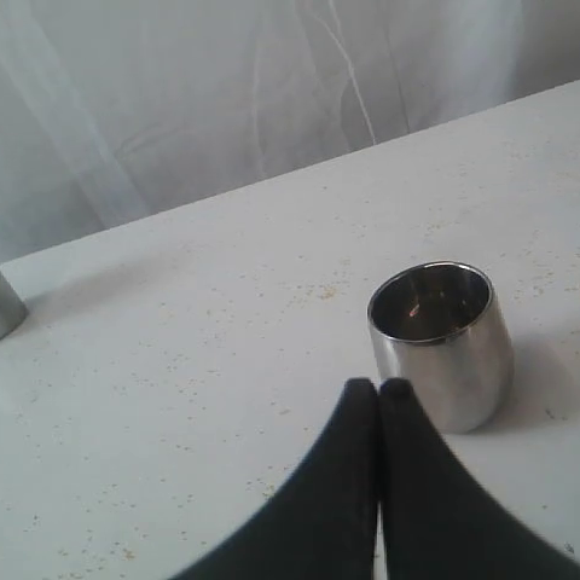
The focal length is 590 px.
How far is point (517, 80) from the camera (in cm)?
78.4
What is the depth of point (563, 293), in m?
0.40
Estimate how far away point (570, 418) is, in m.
0.32
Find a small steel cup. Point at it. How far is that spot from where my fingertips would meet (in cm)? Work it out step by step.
Where the fingertips would meet: at (377, 421), depth ≈ 12.0 cm
Small steel cup: at (442, 342), depth ≈ 28.6 cm
Forward = object depth - fingertip depth = 28.6 - 12.0 = 16.6 cm
Right of the fingertips ≈ 3.4 cm
Down from the fingertips ≈ 0.6 cm
Total distance = √(forward² + right² + down²) = √(16.6² + 3.4² + 0.6²) = 17.0 cm
